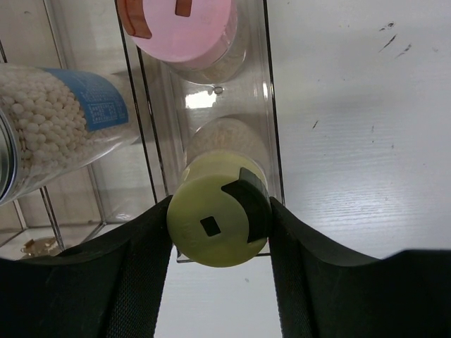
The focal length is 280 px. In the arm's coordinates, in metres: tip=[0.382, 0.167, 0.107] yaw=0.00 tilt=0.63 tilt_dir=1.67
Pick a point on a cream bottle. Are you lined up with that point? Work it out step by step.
Cream bottle: pixel (211, 225)
Where the gripper would land, going straight down: (220, 202)
Gap right in the picture ≈ 0.000 m
Gap up in the picture ≈ 0.003 m
Picture right, in the arm's axes = (cos(yaw), sin(yaw)) = (cos(0.00), sin(0.00)) = (1.000, 0.000)
Picture up, in the arm's axes = (-sin(yaw), cos(yaw)) = (0.000, 1.000)
Move = gap right * picture right + gap up * picture up = 0.000 * (1.000, 0.000) + 0.003 * (0.000, 1.000) = (0.000, 0.003) m
Target = tip + move = (0.382, 0.167) + (0.000, 0.003) = (0.382, 0.170) m
Distance to move = sqrt(0.000^2 + 0.003^2) = 0.003 m
Lined up (within 0.02 m)? 0.003 < 0.02, so yes
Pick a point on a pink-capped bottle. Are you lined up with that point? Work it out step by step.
Pink-capped bottle: pixel (180, 28)
Where the gripper would land, going straight down: (220, 202)
Gap right in the picture ≈ -0.013 m
Gap up in the picture ≈ 0.083 m
Picture right, in the arm's axes = (cos(yaw), sin(yaw)) = (cos(0.00), sin(0.00)) = (1.000, 0.000)
Picture up, in the arm's axes = (-sin(yaw), cos(yaw)) = (0.000, 1.000)
Move = gap right * picture right + gap up * picture up = -0.013 * (1.000, 0.000) + 0.083 * (0.000, 1.000) = (-0.013, 0.083) m
Target = tip + move = (0.382, 0.167) + (-0.013, 0.083) = (0.369, 0.250) m
Distance to move = sqrt((-0.013)^2 + 0.083^2) = 0.084 m
Lined up (within 0.02 m)? 0.084 >= 0.02, so no
